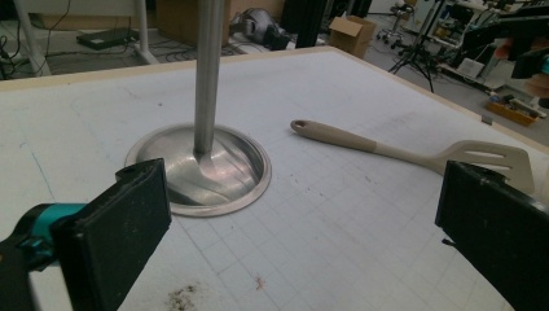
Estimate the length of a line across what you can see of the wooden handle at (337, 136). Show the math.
Actual size ≈ 12.0 cm
Edges: (290, 124), (375, 147)
Size in pixels = √((375 - 290)² + (147 - 124)²) = 88 px
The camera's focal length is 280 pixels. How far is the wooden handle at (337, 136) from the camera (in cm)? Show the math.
Depth = focal length · actual size / size in pixels = 280 · 12.0 / 88 = 38.2 cm
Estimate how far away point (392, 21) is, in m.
3.657
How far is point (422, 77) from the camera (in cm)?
289.8
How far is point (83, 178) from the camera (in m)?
0.255
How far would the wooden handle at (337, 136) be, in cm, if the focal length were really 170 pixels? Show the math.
Depth = focal length · actual size / size in pixels = 170 · 12.0 / 88 = 23.2 cm
